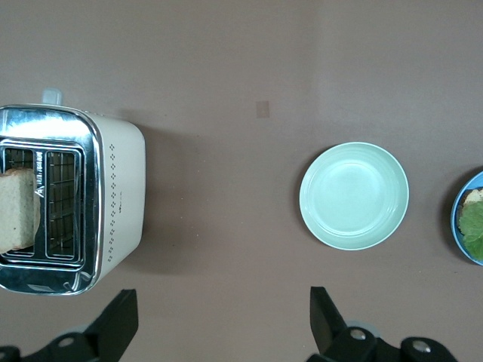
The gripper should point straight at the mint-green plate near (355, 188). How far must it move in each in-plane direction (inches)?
right 8.5 inches, then up 0.8 inches

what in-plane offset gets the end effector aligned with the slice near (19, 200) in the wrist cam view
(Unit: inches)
left 10.7 inches, then up 1.0 inches

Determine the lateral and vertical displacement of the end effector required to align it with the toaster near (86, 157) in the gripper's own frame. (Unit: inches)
left 7.3 inches, then up 3.0 inches

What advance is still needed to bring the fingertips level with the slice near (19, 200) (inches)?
about 8.0 inches

